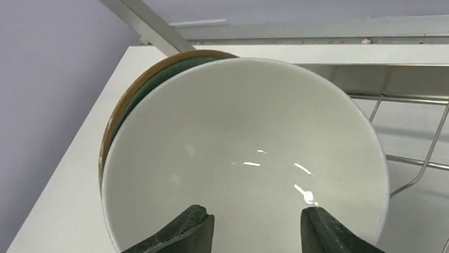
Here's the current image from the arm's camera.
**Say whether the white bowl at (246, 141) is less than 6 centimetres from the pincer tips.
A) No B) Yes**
B)

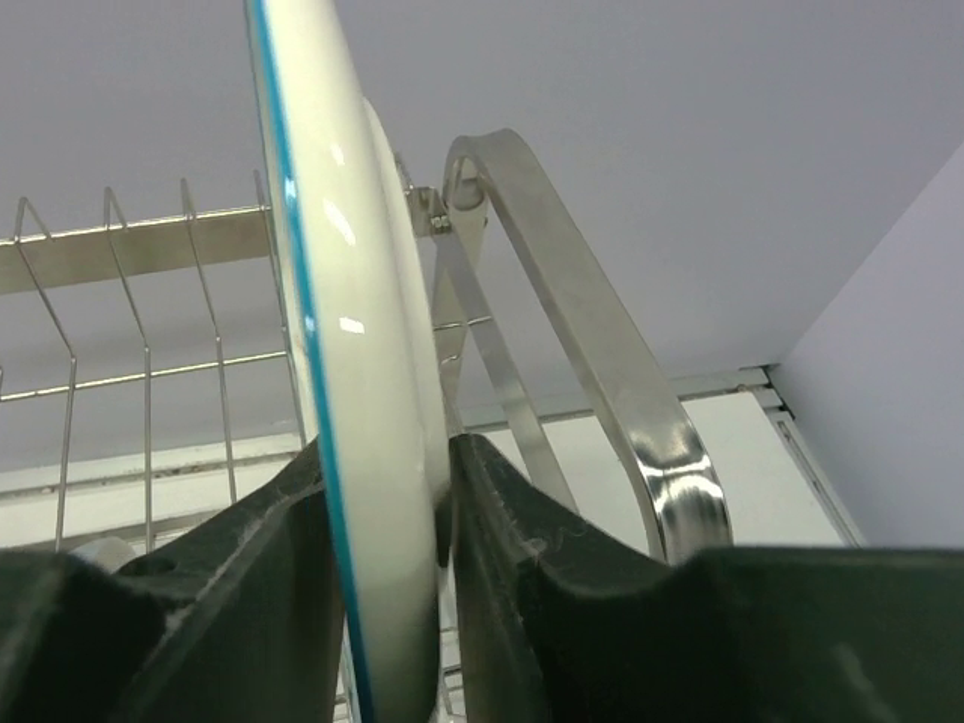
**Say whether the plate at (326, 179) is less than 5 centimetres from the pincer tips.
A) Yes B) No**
B)

